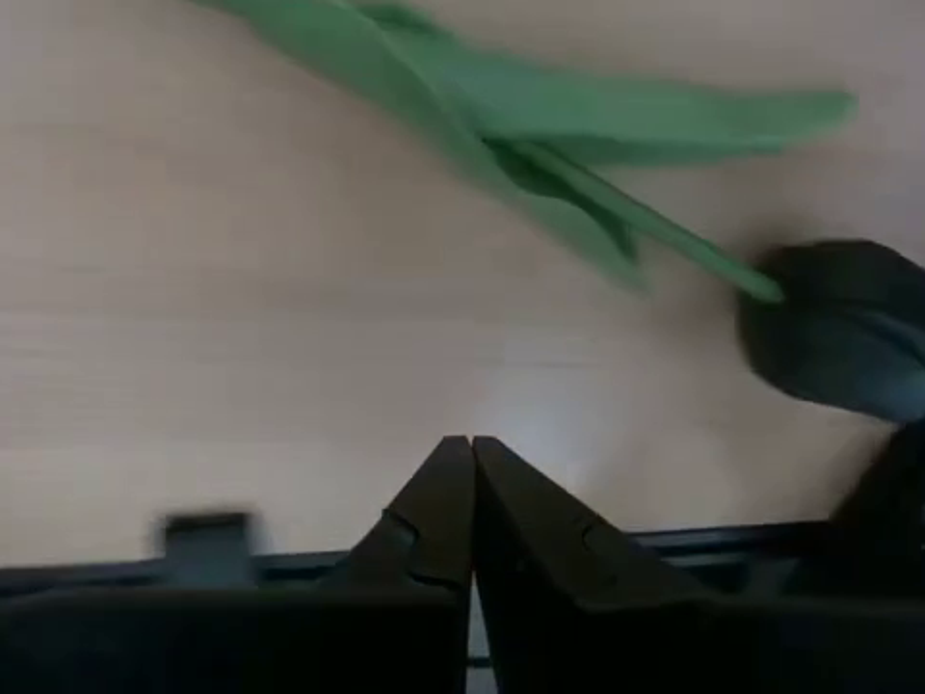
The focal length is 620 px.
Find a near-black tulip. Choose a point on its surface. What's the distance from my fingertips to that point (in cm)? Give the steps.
Where the fingertips would meet: pixel (473, 456), depth ≈ 10.9 cm
Near-black tulip: pixel (854, 330), depth ≈ 13.5 cm
Forward = object depth − fingertip depth = 13.5 − 10.9 = 2.6 cm
Right of the fingertips ≈ 8.6 cm
Down from the fingertips ≈ -2.3 cm
Total distance = √(forward² + right² + down²) = √(2.6² + 8.6² + (-2.3)²) = 9.3 cm
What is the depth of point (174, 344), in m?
0.14
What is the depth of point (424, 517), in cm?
7.3
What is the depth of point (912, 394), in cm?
13.8
